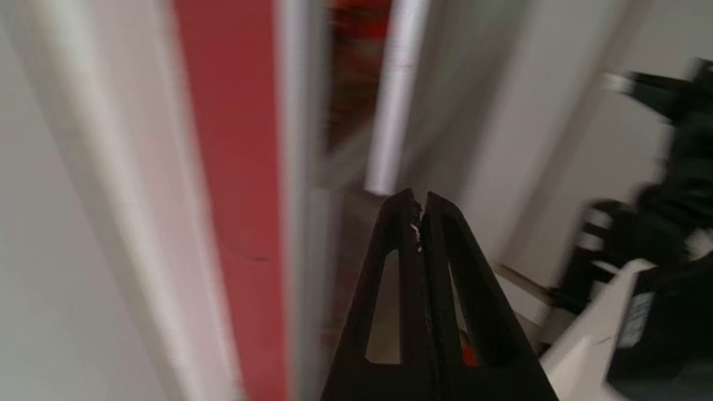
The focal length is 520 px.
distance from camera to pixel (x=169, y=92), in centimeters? That's 61.2 cm.
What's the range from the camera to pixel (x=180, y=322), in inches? 33.1 in or so.
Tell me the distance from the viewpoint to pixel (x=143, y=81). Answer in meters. 0.579 m or so.
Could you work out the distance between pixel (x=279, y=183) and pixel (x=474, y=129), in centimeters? 63.3 cm
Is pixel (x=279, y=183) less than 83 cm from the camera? yes
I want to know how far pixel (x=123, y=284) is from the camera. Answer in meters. It's roughly 0.746 m from the lens.
